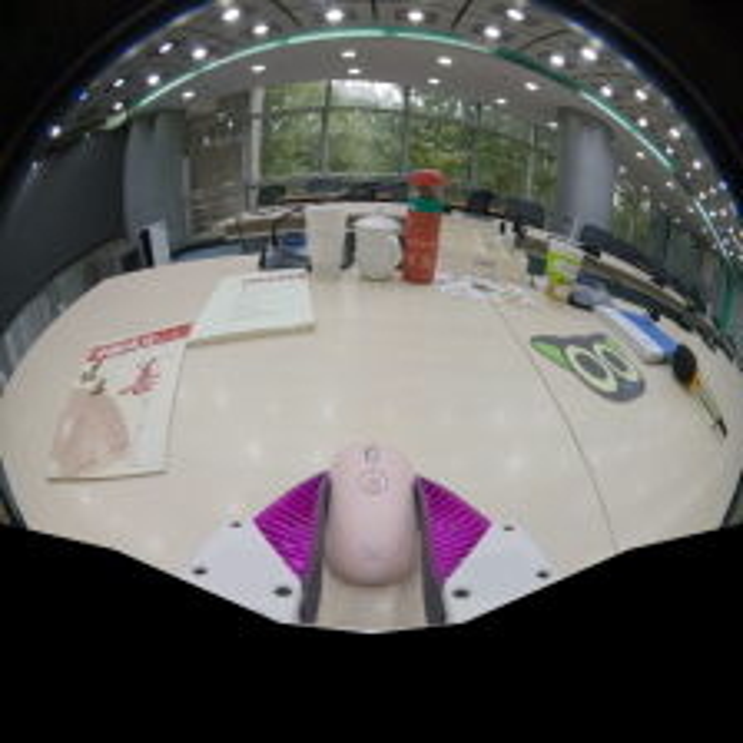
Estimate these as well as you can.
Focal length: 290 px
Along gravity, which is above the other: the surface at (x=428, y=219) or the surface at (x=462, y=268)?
The surface at (x=428, y=219).

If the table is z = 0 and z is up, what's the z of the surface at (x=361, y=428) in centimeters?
0.0 centimeters.

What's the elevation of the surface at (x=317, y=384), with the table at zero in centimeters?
0.0 centimeters.

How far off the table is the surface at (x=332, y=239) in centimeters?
8.1 centimeters.

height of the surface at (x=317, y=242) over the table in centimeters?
7.6 centimeters.

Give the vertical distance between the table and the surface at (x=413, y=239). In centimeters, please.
8.6 centimeters.

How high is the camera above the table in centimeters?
18.9 centimeters.

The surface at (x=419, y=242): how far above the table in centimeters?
8.3 centimeters.

